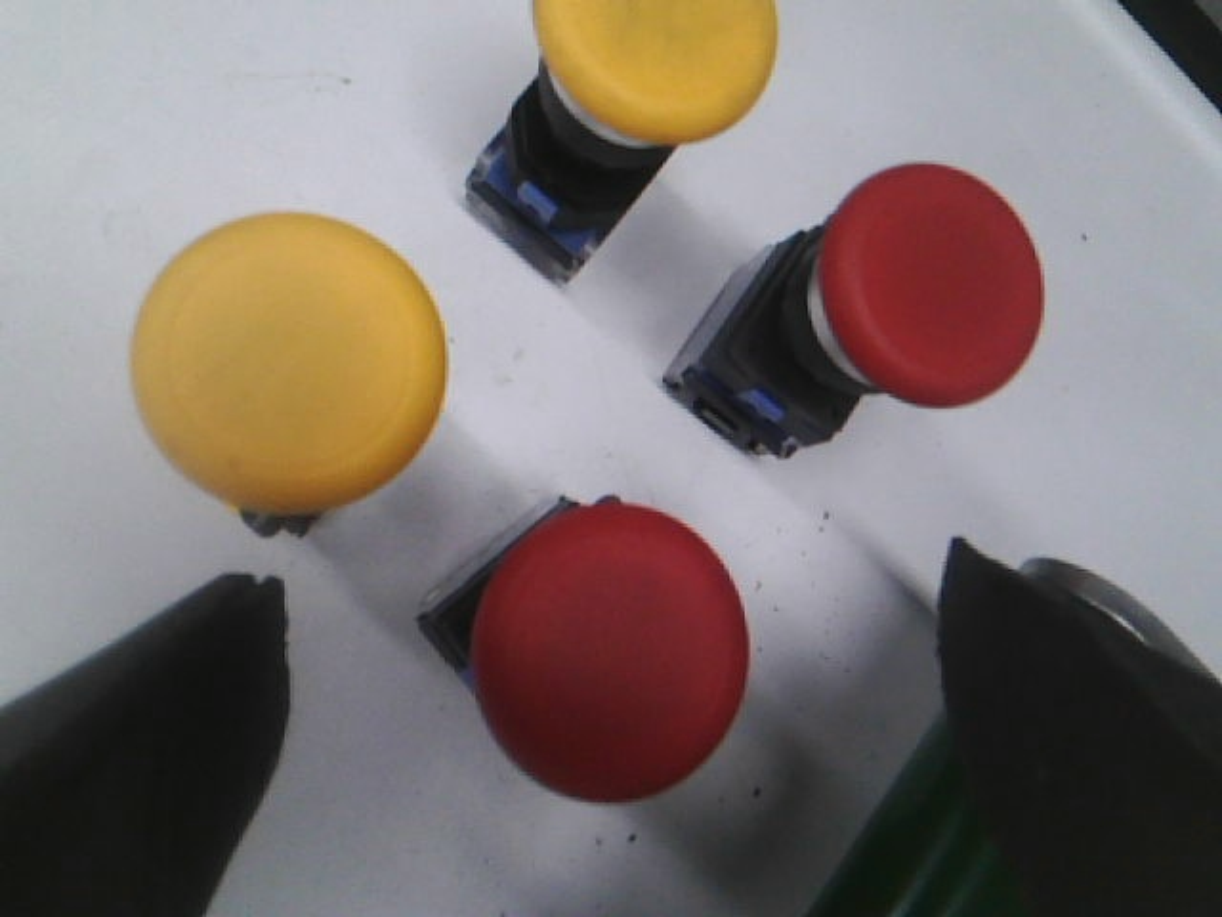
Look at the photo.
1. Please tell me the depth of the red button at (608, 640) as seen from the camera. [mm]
125 mm
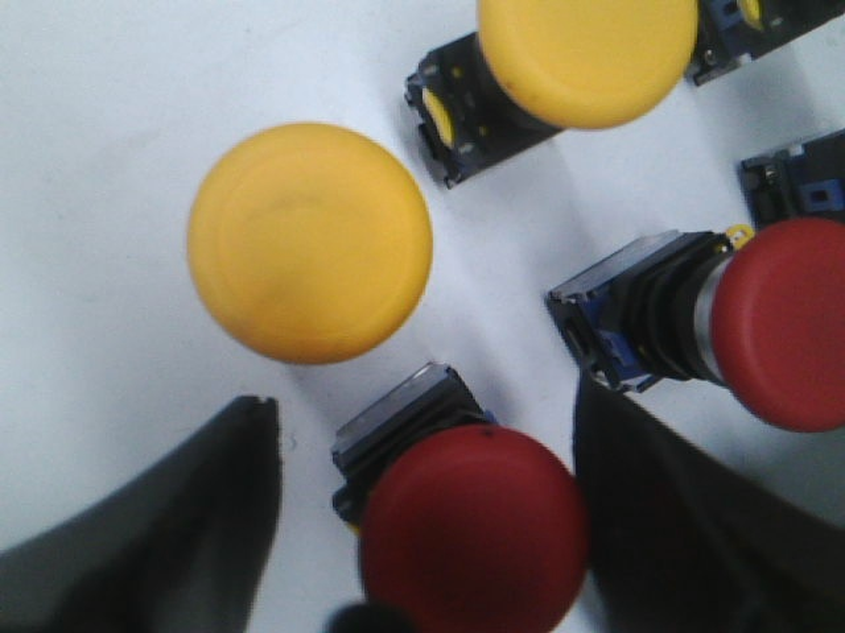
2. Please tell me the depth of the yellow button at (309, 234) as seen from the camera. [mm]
98 mm
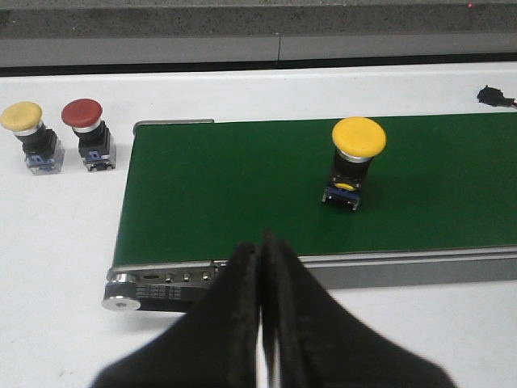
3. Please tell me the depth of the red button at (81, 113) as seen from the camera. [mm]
392 mm
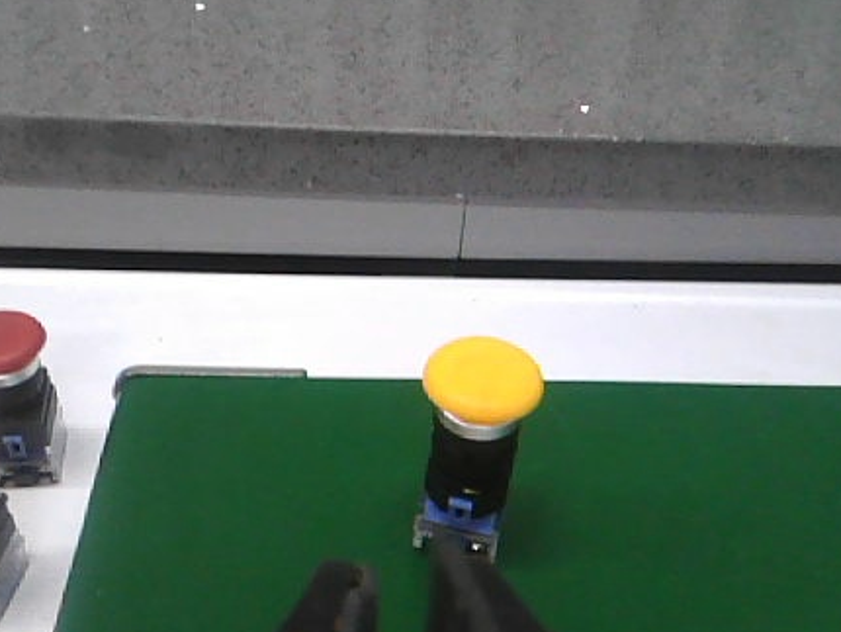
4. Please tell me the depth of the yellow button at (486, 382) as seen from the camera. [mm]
291 mm
